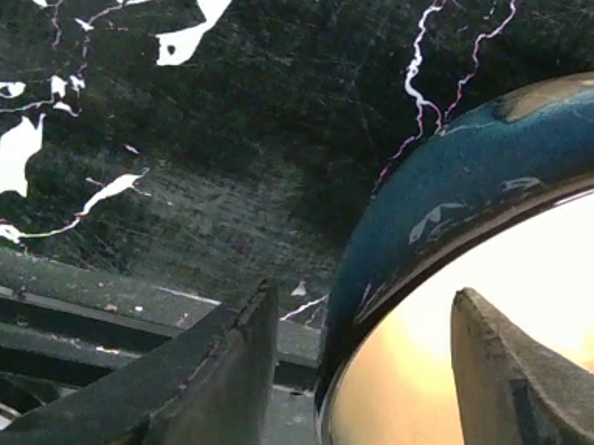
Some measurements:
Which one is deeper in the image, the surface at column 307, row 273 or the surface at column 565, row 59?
surface at column 307, row 273
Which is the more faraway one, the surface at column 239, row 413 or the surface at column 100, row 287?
surface at column 100, row 287
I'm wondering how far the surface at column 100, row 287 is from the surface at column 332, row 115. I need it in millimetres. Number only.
89
